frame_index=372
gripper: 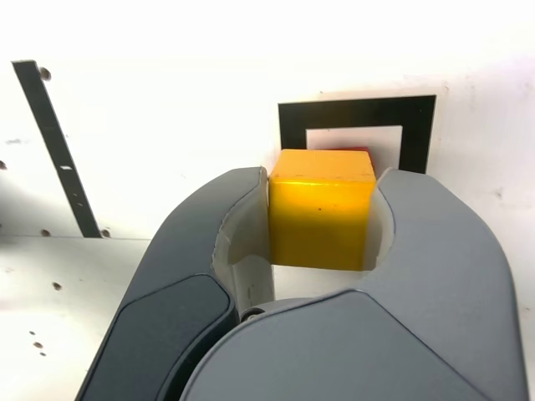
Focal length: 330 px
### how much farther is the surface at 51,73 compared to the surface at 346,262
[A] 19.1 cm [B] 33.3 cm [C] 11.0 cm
[C]

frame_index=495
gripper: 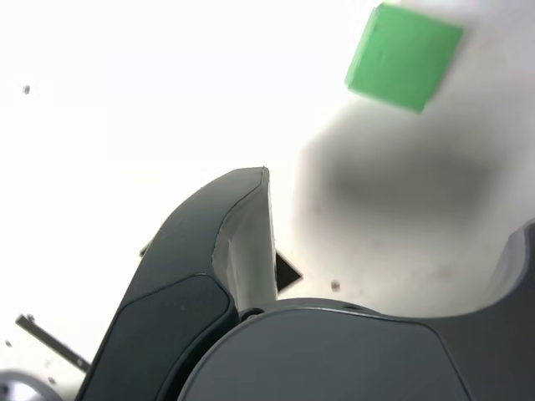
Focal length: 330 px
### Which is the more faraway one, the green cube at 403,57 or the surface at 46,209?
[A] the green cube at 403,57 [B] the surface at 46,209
[B]

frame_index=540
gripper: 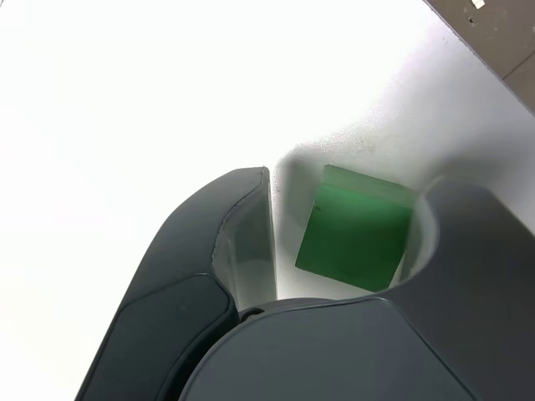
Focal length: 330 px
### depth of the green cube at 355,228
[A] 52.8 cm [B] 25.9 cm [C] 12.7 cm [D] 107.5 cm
[C]

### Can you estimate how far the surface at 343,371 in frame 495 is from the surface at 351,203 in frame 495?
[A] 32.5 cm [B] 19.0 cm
[B]

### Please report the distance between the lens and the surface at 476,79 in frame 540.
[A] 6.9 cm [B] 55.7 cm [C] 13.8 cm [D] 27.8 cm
[C]

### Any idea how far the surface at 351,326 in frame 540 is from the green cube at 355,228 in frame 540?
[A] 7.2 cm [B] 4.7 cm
[A]

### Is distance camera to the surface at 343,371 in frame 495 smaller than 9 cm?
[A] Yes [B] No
[A]

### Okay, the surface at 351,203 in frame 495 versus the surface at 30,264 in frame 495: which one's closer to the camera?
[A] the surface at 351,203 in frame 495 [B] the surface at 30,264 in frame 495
[A]

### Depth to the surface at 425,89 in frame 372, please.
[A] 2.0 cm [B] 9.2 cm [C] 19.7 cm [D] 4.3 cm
[C]

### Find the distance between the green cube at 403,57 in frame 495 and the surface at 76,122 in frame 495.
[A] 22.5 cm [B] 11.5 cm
[A]

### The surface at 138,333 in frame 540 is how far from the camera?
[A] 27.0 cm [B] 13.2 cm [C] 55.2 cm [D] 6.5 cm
[D]

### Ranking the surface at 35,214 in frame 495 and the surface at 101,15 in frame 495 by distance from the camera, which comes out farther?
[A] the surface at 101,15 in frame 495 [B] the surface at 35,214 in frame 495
[B]

